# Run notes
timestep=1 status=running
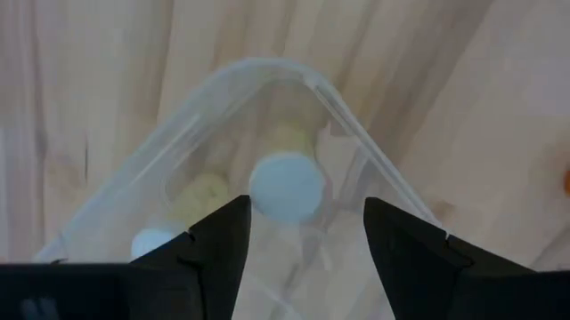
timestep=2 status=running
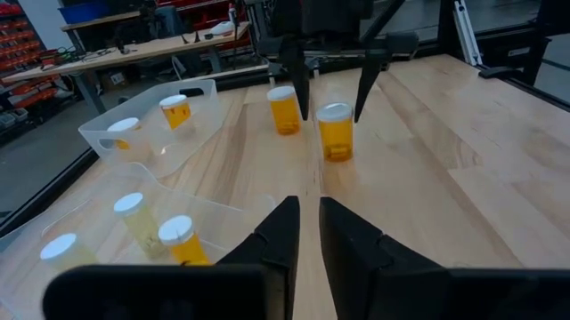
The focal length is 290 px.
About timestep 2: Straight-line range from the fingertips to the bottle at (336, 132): 25 cm.
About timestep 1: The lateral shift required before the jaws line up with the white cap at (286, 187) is 1 cm to the left.
